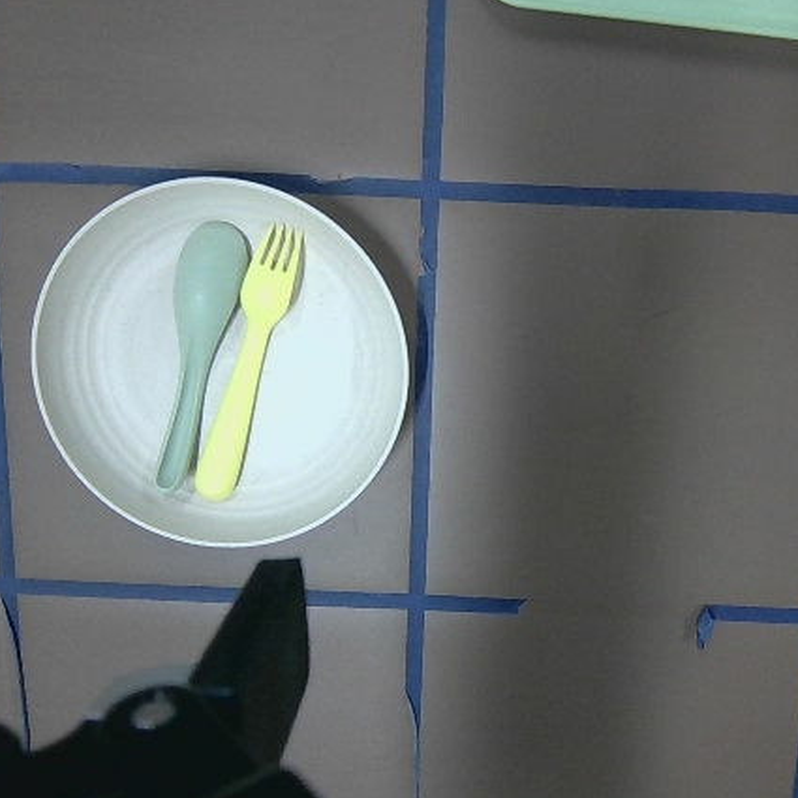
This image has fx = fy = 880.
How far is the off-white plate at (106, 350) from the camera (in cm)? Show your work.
Actual size ≈ 19.5 cm
Edges: (32, 362), (406, 362)
Apparent size = 406 − 32 = 374 px
Distance = focal length × actual size / apparent size = 880 × 19.5 / 374 = 45.9 cm
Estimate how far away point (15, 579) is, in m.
0.512
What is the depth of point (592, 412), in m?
0.492
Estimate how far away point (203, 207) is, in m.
0.460
